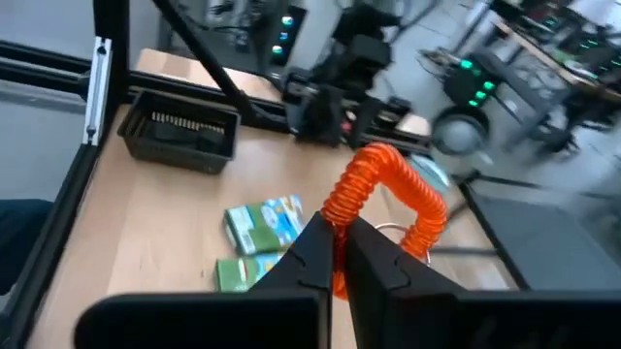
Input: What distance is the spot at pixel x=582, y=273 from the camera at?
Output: It's 409 millimetres away.
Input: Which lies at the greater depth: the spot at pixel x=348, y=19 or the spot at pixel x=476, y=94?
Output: The spot at pixel x=476, y=94 lies farther out.
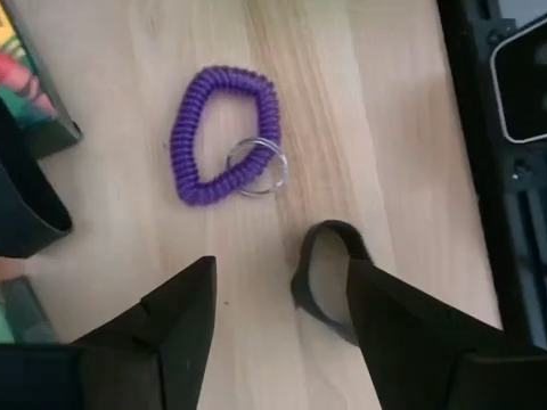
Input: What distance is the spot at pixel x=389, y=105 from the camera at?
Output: It's 154 millimetres away.
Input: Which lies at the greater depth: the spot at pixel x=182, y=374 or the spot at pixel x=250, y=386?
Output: The spot at pixel x=250, y=386 lies farther out.
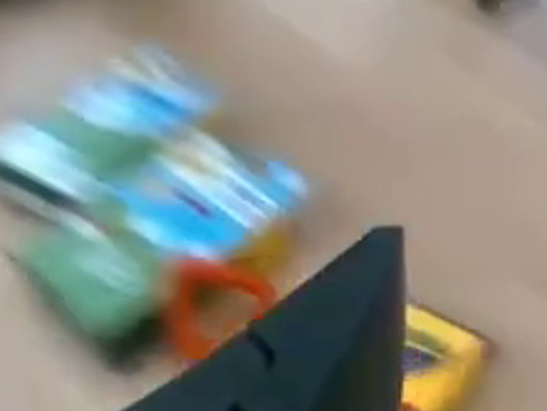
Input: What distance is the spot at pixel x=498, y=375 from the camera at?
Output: It's 329 millimetres away.
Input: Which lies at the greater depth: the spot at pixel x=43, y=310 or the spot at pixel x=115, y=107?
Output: The spot at pixel x=115, y=107 lies farther out.
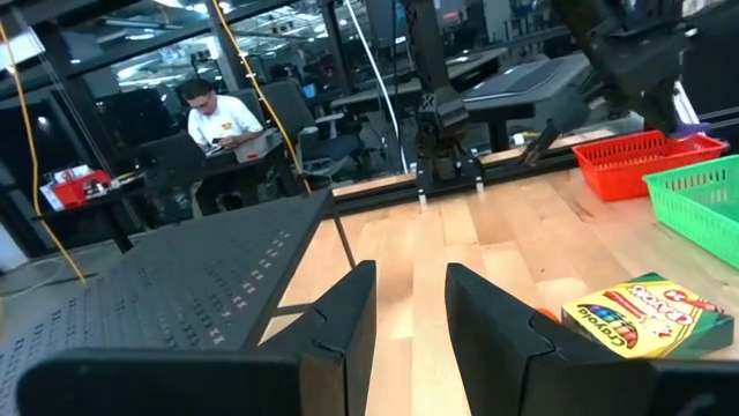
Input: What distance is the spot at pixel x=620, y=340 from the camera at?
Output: It's 298 millimetres away.
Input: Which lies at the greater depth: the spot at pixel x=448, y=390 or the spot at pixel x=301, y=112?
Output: The spot at pixel x=301, y=112 lies farther out.
